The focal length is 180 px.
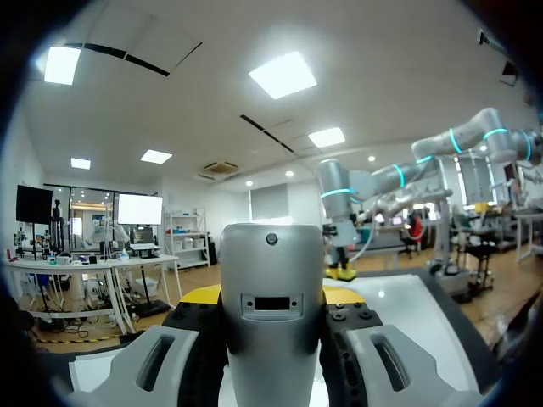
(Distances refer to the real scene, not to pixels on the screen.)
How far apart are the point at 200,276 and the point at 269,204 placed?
313.9 cm

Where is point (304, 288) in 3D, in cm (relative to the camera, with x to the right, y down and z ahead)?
(1.3, 3.5, 7.4)

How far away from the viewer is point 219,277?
3.516 meters

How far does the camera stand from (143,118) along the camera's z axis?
184.8cm

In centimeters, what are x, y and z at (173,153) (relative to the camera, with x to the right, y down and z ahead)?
(-209.0, -116.1, 313.0)

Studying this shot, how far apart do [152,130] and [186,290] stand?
2757 mm

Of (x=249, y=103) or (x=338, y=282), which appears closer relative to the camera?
(x=338, y=282)

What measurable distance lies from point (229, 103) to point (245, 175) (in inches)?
115.78

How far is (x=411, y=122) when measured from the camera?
232.4 cm

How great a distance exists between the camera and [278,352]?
0.065 m

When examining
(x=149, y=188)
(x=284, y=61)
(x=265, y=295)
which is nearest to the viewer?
(x=265, y=295)

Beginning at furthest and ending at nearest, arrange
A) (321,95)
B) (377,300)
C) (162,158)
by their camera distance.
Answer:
(162,158)
(321,95)
(377,300)

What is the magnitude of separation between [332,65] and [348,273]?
81.07 inches

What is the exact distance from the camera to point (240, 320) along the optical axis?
2.75 inches

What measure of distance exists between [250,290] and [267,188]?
5832 mm

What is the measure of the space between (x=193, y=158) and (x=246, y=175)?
1.667 metres

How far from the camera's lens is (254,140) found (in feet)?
10.485

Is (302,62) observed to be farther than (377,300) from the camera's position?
Yes

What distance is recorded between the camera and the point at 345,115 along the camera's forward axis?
2.459 meters

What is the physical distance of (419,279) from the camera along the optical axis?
1.524 ft

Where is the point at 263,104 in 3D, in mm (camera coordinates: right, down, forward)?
(-167, -1445, 2172)

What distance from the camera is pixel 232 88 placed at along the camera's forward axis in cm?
177.4

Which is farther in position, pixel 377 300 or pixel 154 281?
pixel 154 281
